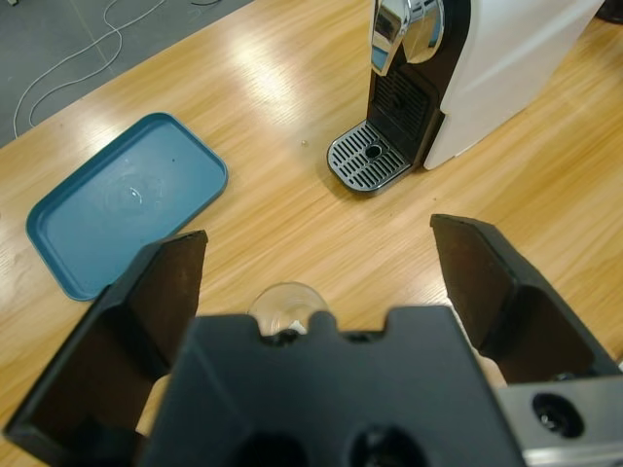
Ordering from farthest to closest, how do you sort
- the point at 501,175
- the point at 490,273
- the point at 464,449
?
the point at 501,175 → the point at 490,273 → the point at 464,449

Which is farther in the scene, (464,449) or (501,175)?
(501,175)

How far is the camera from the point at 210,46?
0.445 meters

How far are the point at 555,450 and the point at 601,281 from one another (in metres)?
0.374

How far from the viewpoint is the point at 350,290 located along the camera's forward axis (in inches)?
12.60

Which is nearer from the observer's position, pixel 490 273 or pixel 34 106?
pixel 490 273

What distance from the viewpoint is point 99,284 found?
34.0cm

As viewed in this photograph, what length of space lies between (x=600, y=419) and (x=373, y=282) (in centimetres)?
27.8

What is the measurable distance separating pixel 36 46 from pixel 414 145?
2.527m

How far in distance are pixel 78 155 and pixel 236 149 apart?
22.6 cm

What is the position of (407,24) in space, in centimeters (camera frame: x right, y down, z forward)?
(6.1, -15.5, 19.5)

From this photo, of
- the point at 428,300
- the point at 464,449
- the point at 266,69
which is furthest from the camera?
the point at 266,69

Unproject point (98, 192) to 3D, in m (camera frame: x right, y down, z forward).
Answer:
(-0.288, -0.079, 0.378)

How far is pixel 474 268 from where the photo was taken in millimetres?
90

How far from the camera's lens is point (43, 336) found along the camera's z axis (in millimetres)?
328

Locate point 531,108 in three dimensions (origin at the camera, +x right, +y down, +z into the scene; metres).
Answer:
(0.279, -0.188, 0.373)

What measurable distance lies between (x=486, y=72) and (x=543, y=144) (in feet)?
0.629

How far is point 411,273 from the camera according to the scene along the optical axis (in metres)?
0.321

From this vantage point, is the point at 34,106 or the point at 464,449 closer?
the point at 464,449

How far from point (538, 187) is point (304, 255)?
28.9cm

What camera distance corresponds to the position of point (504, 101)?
30.4cm

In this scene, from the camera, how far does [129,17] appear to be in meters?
1.635

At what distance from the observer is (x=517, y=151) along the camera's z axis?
0.356 m
